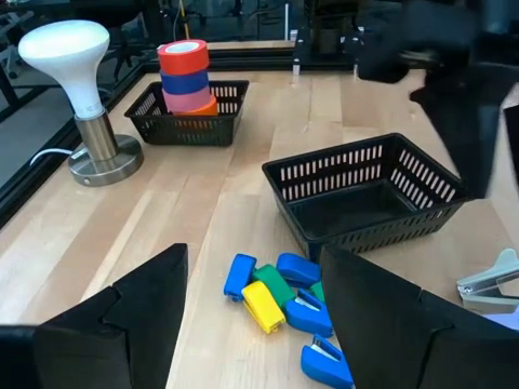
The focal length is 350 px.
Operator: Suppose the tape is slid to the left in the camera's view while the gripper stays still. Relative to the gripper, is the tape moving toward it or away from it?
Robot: Away from it
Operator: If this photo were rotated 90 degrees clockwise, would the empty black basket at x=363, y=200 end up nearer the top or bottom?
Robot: Bottom
